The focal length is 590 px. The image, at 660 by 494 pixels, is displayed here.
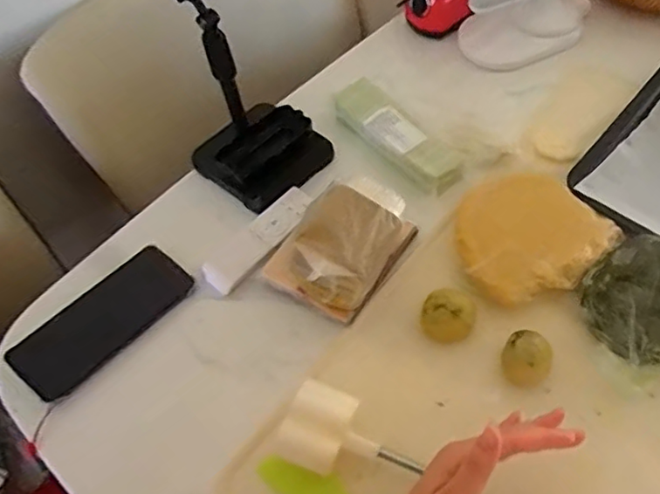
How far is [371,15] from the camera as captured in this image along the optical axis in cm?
90.7

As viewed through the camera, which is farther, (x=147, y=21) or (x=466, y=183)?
(x=147, y=21)

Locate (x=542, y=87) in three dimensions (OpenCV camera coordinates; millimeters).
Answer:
(280, -210, 730)

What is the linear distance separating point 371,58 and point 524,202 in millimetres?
310

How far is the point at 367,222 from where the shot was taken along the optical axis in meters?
0.52

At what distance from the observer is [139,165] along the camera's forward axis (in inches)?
35.32

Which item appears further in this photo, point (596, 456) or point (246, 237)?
point (246, 237)

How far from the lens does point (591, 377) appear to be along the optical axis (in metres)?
0.52

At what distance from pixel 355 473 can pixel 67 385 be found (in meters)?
0.27

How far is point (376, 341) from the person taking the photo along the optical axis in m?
0.57

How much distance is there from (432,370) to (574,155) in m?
0.31

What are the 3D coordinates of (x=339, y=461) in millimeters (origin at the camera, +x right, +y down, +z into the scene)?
(11, 181, 508)

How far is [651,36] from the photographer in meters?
0.80

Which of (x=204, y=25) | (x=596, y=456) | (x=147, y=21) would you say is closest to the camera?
(x=596, y=456)

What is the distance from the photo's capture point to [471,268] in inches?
22.20

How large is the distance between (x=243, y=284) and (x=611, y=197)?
15.88 inches

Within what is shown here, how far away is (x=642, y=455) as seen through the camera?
48.0 centimetres

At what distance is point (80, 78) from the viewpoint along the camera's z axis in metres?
0.75

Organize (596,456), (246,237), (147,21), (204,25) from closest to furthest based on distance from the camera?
(596,456) < (204,25) < (246,237) < (147,21)

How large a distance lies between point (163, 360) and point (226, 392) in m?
0.07

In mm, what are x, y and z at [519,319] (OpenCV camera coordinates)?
(187, 72, 557)

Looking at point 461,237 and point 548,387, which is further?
point 461,237

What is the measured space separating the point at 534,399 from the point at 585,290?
116 mm
